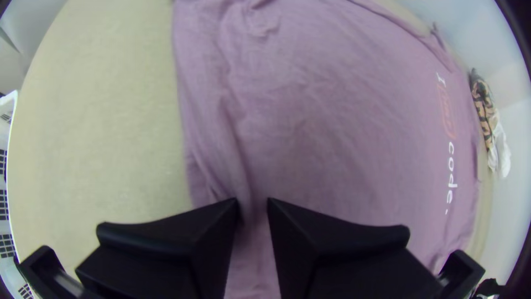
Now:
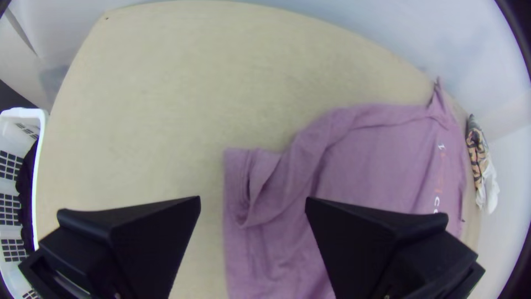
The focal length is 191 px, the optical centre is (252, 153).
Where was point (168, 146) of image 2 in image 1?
[99, 81]
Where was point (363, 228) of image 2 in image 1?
on the gripper
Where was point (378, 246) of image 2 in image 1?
on the gripper
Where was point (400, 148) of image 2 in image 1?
[394, 72]
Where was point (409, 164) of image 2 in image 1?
[410, 94]
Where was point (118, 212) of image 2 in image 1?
on the gripper
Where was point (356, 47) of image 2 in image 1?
out of view
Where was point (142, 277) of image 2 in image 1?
on the gripper
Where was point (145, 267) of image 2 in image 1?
on the gripper
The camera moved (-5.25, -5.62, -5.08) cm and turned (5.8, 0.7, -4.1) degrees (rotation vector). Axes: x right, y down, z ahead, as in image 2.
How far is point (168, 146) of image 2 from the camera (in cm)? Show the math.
In image 1: (99, 81)
Lens distortion: too large to triangulate
Depth ≈ 17.9 cm
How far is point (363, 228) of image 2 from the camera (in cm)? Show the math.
In image 1: it moves with the camera, so can't triangulate
Depth ≈ 5.7 cm
